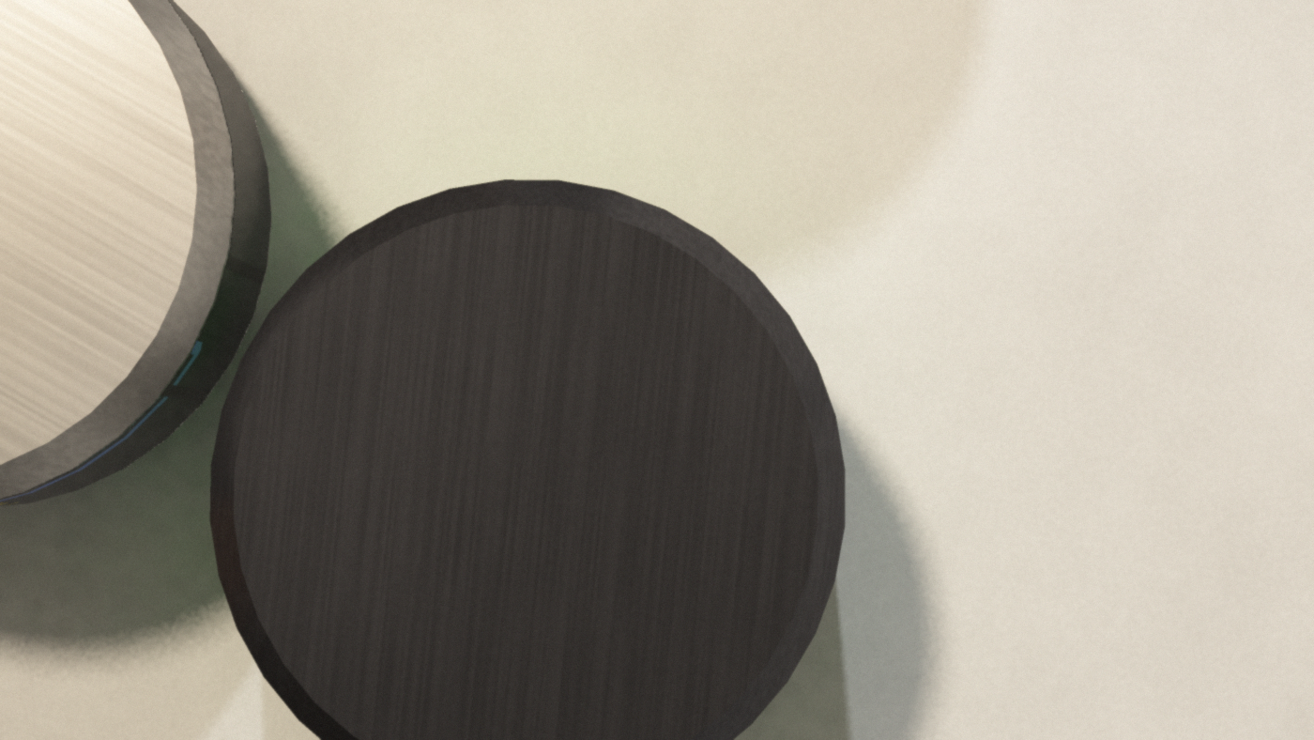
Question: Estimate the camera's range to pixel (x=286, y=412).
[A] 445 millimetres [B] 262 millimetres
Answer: B

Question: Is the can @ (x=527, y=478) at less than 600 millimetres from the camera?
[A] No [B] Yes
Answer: B

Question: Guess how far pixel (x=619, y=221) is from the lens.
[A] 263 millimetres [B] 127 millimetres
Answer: A

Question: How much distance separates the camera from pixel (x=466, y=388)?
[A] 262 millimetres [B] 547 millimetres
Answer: A

